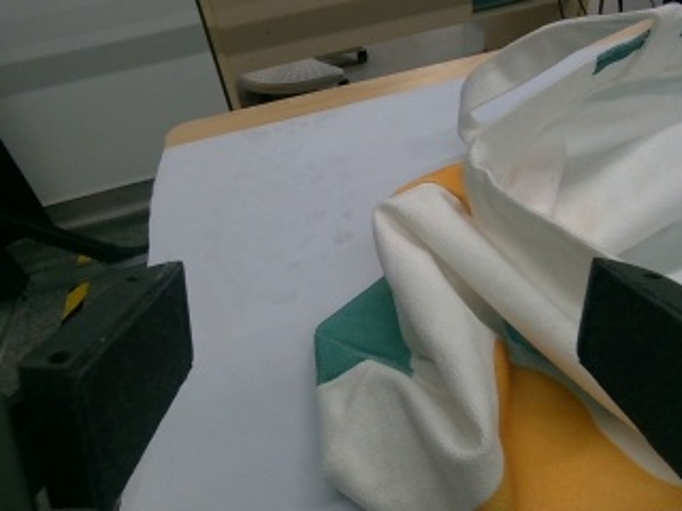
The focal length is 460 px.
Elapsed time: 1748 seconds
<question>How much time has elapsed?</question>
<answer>1748 seconds</answer>
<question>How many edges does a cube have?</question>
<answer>A cube has twelve edges.</answer>
<question>What is the distance between the camera and the bag @ [631, 137] (millimetres)? Answer in JSON.</question>
<answer>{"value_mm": 246}</answer>
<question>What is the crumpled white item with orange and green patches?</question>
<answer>A fabric bag</answer>
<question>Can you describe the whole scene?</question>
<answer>A crumpled cloth item in white, orange and green lies on a white surface with a wooden edge. Black gripper jaws show at the left and right sides. Behind the surface there are pale panels and a grey floor.</answer>
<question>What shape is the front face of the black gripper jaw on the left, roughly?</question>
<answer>Roughly rectangular</answer>
